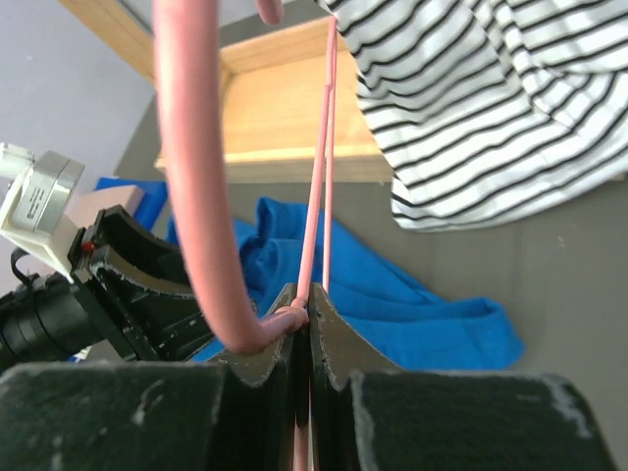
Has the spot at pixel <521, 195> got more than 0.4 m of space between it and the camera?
No.
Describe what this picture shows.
A robot gripper holds a pink hanger over a grey surface with a blue cloth, a black-and-white striped cloth and a light wooden box, while another black robot arm is at the left.
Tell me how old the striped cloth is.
The photo can't show how old the striped cloth is.
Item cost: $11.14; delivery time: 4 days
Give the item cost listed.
$11.14
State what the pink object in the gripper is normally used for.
Hanging up clothes.
